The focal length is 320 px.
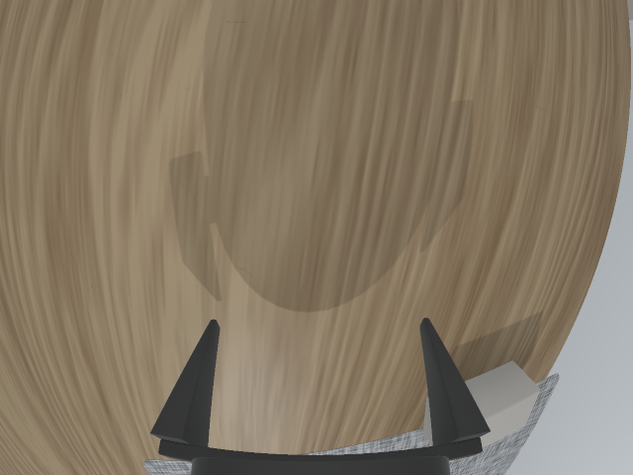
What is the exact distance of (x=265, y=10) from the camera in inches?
4.00

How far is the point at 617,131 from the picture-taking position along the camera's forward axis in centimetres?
14.4

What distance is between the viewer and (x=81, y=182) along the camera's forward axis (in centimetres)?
11.0

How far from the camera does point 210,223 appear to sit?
12.6cm

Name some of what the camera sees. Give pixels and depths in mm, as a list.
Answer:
- block (498, 401): 157 mm

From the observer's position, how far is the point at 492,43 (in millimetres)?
117

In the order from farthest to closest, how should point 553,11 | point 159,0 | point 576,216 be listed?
1. point 576,216
2. point 553,11
3. point 159,0

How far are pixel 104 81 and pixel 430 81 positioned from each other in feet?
0.455

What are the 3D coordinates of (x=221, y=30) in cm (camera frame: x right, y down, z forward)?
(-3.7, -8.1, 10.2)

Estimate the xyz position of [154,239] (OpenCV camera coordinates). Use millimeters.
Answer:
(-69, 1, 124)

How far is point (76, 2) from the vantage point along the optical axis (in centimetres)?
8.3

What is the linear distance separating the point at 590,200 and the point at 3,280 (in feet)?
1.199

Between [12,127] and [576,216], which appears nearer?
[12,127]

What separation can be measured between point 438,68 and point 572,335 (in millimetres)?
631

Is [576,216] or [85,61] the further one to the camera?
[576,216]

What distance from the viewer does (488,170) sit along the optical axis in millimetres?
137

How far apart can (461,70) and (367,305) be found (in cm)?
12.0

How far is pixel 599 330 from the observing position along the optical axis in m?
0.401
